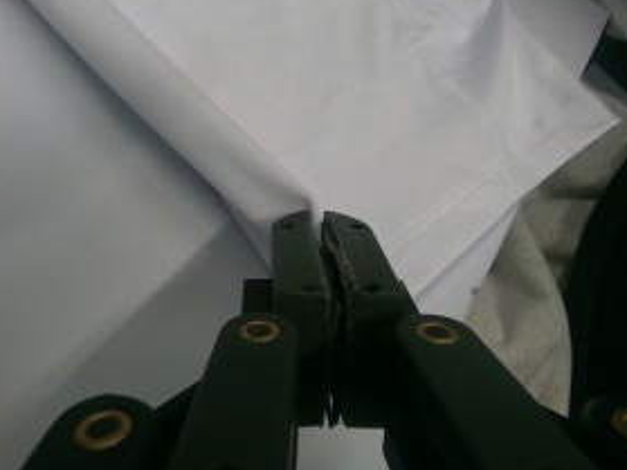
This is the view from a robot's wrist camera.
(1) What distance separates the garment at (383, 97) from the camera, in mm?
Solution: 165
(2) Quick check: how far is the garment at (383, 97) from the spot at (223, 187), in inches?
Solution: 3.3
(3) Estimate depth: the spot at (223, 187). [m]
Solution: 0.101
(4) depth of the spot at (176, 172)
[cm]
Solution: 10.8
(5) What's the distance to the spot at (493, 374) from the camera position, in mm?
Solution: 65
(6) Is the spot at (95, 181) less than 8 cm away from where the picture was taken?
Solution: No
